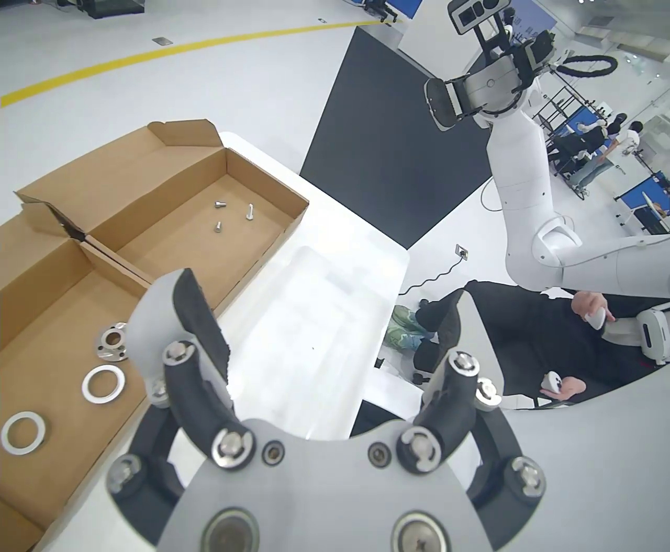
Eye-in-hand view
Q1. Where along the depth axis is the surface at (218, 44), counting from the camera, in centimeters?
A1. Somewhere near 213.4 cm.

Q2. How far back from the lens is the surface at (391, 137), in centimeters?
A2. Roughly 103.2 cm.

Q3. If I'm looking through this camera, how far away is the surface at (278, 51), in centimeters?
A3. Estimated at 250.0 cm.

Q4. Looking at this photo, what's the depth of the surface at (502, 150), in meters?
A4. Depth: 0.405 m.

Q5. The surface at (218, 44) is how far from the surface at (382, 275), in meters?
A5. roughly 2.853 m

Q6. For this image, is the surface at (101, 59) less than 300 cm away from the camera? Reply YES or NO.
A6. YES

